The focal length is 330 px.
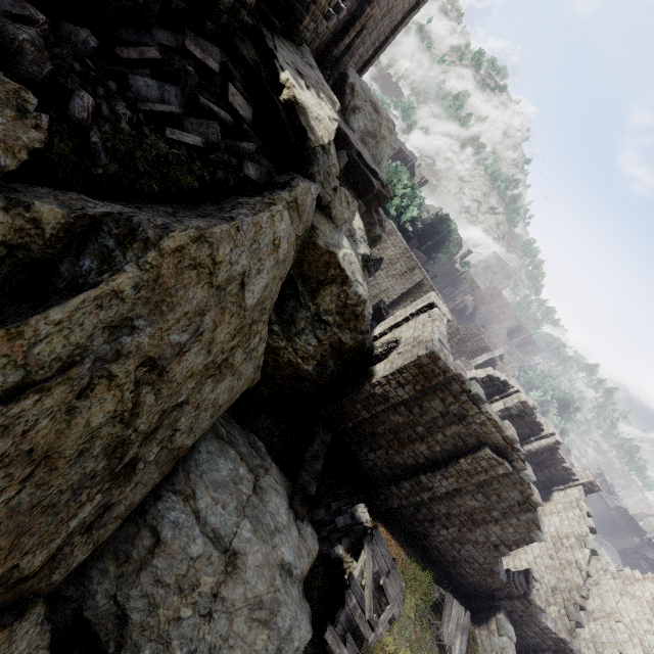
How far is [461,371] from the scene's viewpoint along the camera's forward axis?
40.4 feet

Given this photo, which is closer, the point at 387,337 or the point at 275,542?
the point at 275,542

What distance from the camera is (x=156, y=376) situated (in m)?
5.38

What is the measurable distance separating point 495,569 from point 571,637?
282 inches

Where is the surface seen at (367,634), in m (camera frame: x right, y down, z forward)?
(1.43, 10.90, 11.61)

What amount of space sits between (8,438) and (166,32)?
805cm

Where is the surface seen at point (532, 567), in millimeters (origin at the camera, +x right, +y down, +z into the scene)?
(13725, 16041, 21797)

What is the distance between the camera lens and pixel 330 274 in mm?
10828

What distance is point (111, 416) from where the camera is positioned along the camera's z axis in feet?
16.1

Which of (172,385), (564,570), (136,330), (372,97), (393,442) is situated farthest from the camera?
(564,570)

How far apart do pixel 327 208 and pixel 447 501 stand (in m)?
14.2

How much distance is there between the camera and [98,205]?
14.0ft

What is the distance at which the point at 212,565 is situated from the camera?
7797mm

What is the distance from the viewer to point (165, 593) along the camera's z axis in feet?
23.5

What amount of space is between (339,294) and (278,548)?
7.84 metres

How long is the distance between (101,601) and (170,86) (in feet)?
34.3

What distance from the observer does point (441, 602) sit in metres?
15.3

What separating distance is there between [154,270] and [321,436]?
11187 mm

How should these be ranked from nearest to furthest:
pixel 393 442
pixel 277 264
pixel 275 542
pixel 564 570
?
pixel 277 264, pixel 275 542, pixel 393 442, pixel 564 570

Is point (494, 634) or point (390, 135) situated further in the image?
point (390, 135)

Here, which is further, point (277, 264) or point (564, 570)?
point (564, 570)

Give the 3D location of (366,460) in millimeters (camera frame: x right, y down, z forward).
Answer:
(1879, 6369, 15617)

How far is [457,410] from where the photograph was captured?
1309 centimetres
